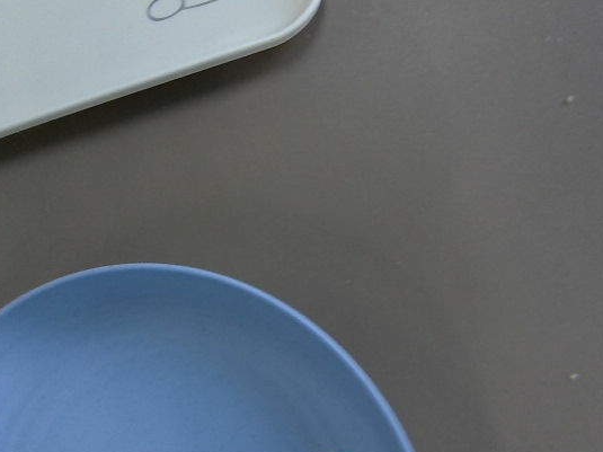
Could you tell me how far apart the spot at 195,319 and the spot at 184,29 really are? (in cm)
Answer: ~13.9 cm
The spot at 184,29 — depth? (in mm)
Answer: Roughly 252 mm.
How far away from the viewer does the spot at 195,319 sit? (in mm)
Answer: 223 mm from the camera.
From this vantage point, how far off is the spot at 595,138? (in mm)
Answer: 226 mm.
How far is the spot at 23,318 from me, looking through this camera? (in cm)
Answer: That's 22.1 cm.
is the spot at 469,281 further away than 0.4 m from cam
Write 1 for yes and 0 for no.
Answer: 0
